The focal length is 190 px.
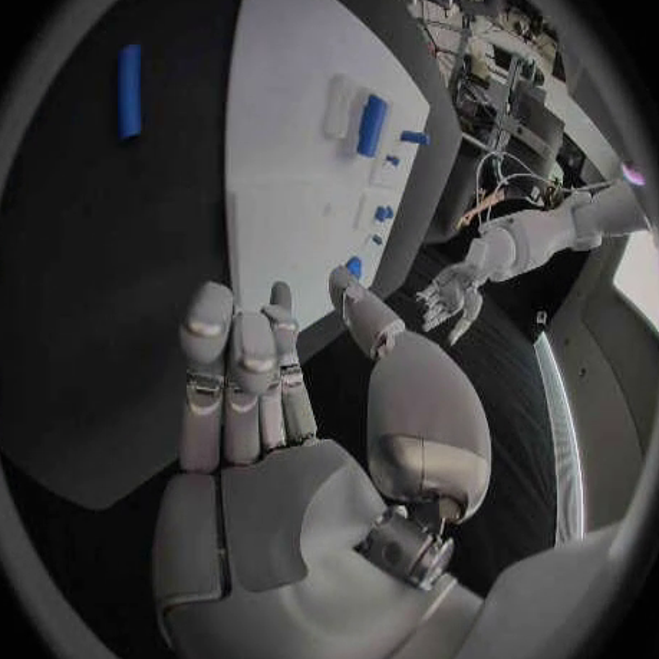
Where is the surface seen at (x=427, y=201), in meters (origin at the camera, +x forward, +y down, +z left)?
(0.540, -0.336, -0.325)

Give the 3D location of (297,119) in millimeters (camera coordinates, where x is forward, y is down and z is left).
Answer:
(142, -161, 28)

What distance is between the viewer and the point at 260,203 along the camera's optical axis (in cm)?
16.8

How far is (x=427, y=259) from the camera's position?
223.2 cm

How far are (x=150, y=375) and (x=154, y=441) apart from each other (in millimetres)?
123

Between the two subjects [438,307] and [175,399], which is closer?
[175,399]

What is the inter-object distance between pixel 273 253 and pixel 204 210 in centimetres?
9.2

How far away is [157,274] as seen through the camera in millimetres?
125

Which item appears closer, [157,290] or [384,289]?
[157,290]

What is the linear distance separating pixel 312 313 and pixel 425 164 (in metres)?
0.421

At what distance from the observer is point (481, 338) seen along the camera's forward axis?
1.602m

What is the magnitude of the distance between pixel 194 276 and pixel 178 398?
15.3 cm

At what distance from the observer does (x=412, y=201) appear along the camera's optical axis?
1.482ft

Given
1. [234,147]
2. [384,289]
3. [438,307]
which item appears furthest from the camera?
[384,289]

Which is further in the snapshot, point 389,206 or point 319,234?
point 389,206

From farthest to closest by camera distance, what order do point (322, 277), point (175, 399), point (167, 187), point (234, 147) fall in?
point (322, 277), point (175, 399), point (234, 147), point (167, 187)

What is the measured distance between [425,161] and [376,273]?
0.281m

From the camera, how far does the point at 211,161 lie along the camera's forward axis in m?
0.115

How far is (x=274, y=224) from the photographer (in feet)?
0.641

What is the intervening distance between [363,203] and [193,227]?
0.841ft

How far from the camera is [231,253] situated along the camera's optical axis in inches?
6.79

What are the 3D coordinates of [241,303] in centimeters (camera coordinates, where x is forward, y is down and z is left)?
(21.0, -2.4, 10.2)

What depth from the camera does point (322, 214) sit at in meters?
0.239
